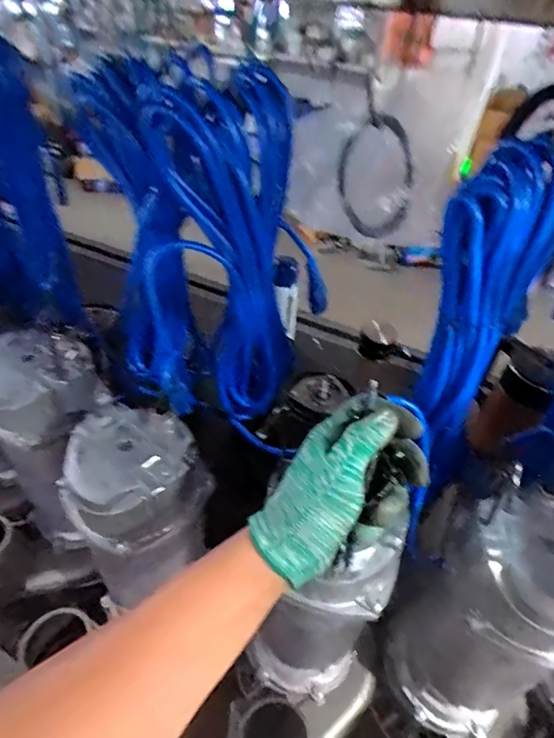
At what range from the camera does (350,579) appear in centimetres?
36.6

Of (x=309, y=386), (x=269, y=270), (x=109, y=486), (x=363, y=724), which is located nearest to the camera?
(x=109, y=486)

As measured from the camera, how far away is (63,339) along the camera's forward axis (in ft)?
1.869

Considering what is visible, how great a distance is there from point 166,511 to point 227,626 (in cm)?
13.9

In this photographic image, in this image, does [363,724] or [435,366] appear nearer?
[435,366]

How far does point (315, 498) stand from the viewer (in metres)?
0.305

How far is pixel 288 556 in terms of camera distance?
306 mm

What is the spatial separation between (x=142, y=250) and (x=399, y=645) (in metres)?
0.562

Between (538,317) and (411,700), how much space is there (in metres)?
0.694

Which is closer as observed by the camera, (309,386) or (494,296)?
(494,296)

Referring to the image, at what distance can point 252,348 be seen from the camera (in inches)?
20.94

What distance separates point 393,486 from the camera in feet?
1.107

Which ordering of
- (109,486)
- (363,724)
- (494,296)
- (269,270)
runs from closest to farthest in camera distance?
(494,296), (109,486), (269,270), (363,724)

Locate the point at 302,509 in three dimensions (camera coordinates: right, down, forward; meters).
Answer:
(0.017, 0.095, 0.308)

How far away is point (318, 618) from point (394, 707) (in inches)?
7.56

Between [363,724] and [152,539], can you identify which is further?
[363,724]

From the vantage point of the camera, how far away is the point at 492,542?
37.2cm

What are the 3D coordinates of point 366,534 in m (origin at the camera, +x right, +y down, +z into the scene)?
(0.065, 0.121, 0.331)

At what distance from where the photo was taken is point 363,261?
115.4cm

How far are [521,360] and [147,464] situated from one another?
0.803 meters

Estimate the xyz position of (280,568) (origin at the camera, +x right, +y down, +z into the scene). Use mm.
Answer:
(2, 134, 305)

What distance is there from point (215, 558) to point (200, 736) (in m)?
0.383

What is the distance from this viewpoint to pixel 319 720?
0.522 m
